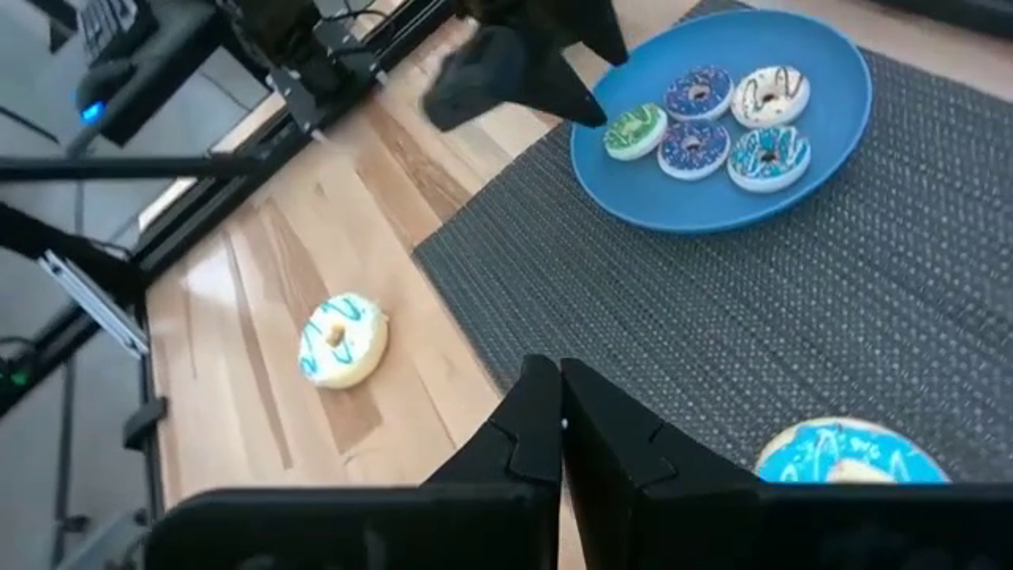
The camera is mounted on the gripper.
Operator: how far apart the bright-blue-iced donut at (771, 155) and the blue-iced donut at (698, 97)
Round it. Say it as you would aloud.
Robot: eight centimetres
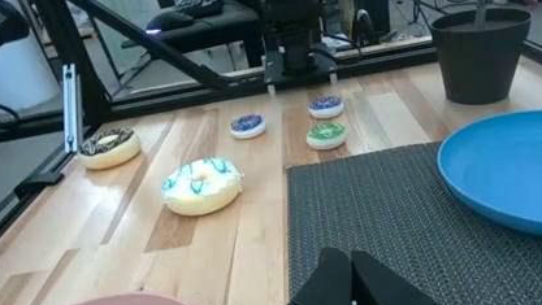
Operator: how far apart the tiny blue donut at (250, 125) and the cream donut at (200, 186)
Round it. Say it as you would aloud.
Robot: eighteen centimetres
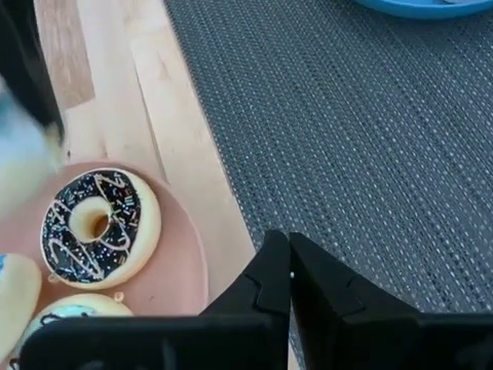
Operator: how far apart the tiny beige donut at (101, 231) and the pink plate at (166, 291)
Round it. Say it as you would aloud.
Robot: six centimetres
